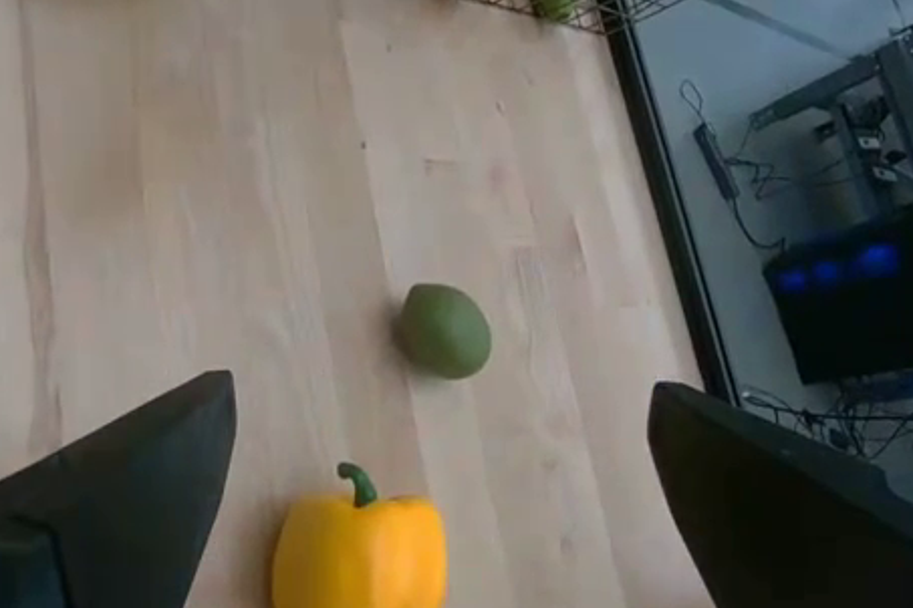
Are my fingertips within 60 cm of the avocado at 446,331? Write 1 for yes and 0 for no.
1
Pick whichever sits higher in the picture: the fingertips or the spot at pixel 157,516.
the fingertips
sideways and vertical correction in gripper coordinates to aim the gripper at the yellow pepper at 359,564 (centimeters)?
2.4 to the left, 14.8 down
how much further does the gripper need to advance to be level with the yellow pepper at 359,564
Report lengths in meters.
0.119
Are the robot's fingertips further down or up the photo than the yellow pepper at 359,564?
up
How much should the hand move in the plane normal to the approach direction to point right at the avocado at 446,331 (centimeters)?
2.0 to the right, 9.6 down
